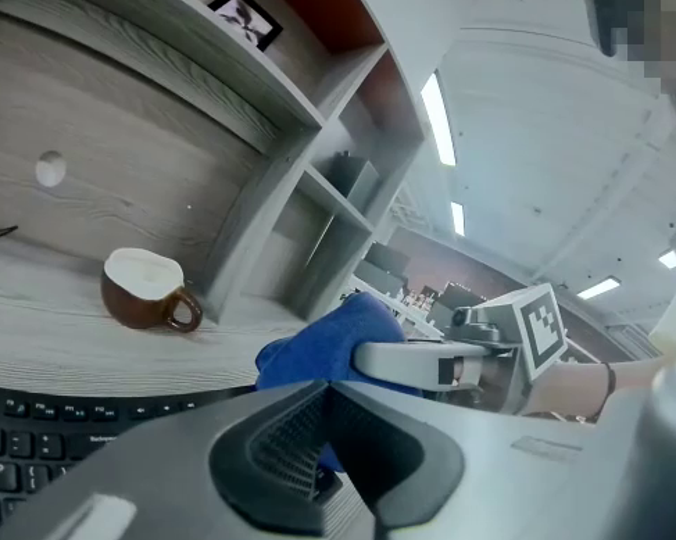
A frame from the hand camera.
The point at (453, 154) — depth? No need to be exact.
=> Maybe 199 cm.
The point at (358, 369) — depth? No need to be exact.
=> Maybe 15 cm.
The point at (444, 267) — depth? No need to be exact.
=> Maybe 507 cm.
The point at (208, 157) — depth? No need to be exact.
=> Maybe 29 cm.
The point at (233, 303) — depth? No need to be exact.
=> Maybe 30 cm.
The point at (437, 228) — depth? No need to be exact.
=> Maybe 512 cm.
